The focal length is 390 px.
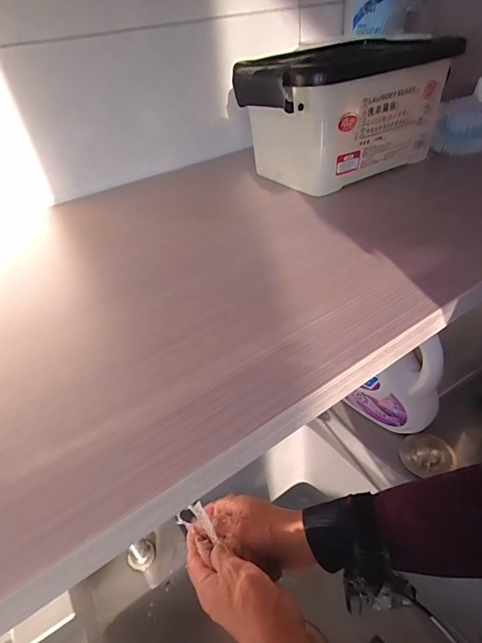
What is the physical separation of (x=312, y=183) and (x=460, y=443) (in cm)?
85.1

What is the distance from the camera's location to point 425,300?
0.208m

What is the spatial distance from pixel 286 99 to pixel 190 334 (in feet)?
0.670

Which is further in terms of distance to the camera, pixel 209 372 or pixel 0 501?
pixel 209 372

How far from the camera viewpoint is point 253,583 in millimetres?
368

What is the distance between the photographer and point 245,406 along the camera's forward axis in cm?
16.4

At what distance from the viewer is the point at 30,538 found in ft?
0.424

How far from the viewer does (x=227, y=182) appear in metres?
0.368

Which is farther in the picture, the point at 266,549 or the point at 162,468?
the point at 266,549

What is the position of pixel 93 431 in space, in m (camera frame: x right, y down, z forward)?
(-0.061, 0.045, 0.162)

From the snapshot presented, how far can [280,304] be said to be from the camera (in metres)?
0.216

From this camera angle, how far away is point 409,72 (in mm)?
308

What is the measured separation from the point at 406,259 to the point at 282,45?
1.247 feet

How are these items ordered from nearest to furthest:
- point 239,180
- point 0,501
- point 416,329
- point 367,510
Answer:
point 0,501 → point 416,329 → point 239,180 → point 367,510

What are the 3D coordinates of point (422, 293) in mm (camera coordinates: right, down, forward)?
(99, -15, 213)

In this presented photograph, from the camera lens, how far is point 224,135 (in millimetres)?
451

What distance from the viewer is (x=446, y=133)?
0.383 metres

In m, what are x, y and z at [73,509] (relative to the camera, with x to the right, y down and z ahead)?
(-0.058, 0.065, 0.135)

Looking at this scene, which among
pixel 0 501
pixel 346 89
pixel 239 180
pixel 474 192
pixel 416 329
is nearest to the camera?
pixel 0 501

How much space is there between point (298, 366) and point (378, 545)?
13.03 inches

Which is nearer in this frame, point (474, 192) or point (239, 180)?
point (474, 192)

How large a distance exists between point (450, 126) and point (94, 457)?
423 millimetres

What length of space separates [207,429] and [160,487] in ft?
0.093
